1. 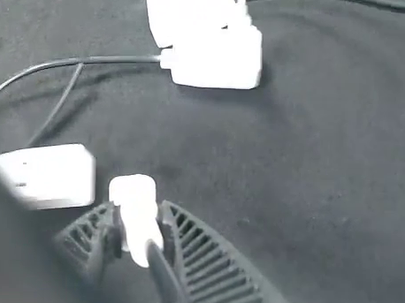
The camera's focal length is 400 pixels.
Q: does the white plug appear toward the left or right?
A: left
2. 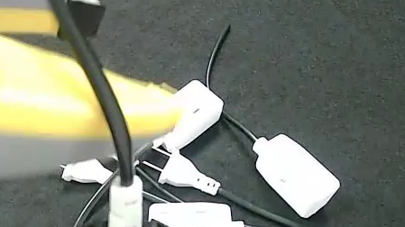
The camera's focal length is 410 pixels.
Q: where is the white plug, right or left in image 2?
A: right
